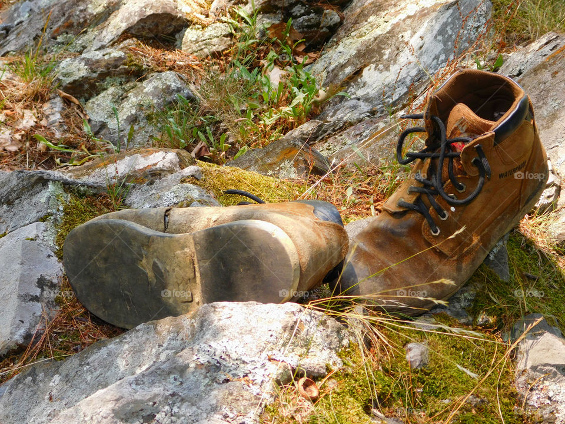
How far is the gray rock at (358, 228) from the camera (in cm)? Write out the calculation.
Edge pixels: (374, 217), (349, 242)
True span ≈ 17.3 cm
Apparent span = √((374 - 349)² + (242 - 217)²) = 35 px
Focal length ≈ 470 px
Depth = focal length · true span / apparent span = 470 · 17.3 / 35 = 232.3 cm
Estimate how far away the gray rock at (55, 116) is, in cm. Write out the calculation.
Edge pixels: (56, 95), (58, 138)
True span ≈ 35.9 cm
Apparent span = √((58 - 56)² + (138 - 95)²) = 43 px
Depth = focal length · true span / apparent span = 470 · 35.9 / 43 = 392.4 cm
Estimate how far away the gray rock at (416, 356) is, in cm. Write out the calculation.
Edge pixels: (417, 342), (417, 368)
True span ≈ 9.2 cm
Apparent span = 368 - 342 = 26 px
Depth = focal length · true span / apparent span = 470 · 9.2 / 26 = 166.3 cm
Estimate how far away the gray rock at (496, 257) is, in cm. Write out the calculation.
Edge pixels: (506, 234), (507, 282)
True span ≈ 21.3 cm
Apparent span = √((507 - 506)² + (282 - 234)²) = 48 px
Depth = focal length · true span / apparent span = 470 · 21.3 / 48 = 208.6 cm
